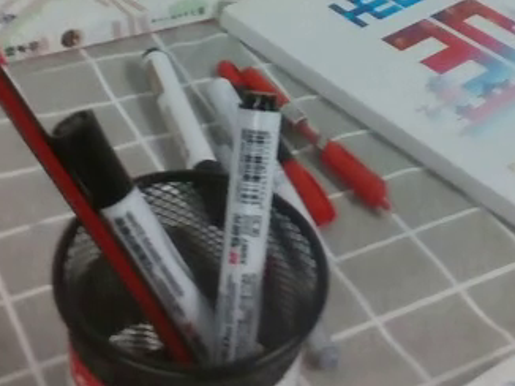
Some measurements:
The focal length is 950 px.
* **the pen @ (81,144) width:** 1.5 centimetres
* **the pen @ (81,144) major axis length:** 9.7 centimetres
